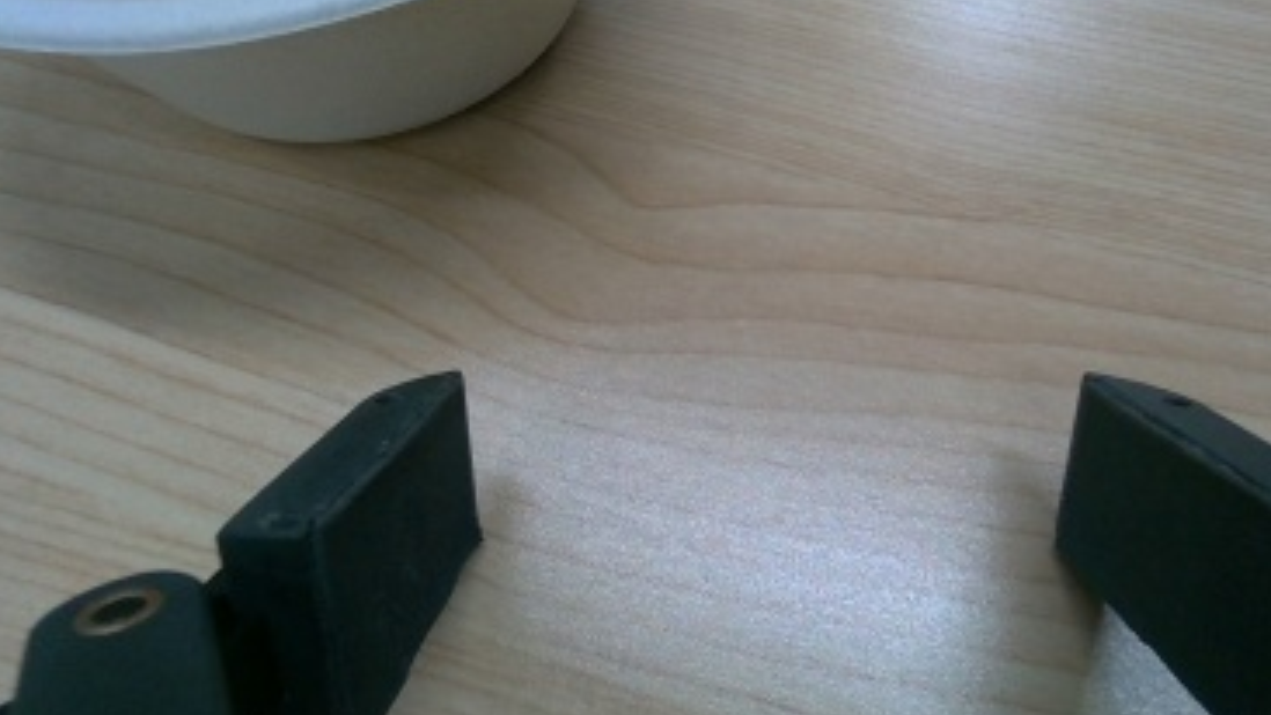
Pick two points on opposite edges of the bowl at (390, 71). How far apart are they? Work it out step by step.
Real size: about 7.1 cm
Opposite edges: (19, 50), (540, 50)
Apparent size = 540 - 19 = 521 px
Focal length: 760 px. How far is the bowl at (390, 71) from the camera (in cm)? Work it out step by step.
Distance from the camera = focal length * real size / apparent size = 760 * 7.1 / 521 = 10.4 cm
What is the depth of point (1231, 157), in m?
0.14
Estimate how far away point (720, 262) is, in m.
0.12
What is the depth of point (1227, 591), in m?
0.07
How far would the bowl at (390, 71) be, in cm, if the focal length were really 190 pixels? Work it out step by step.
Distance from the camera = focal length * real size / apparent size = 190 * 7.1 / 521 = 2.6 cm
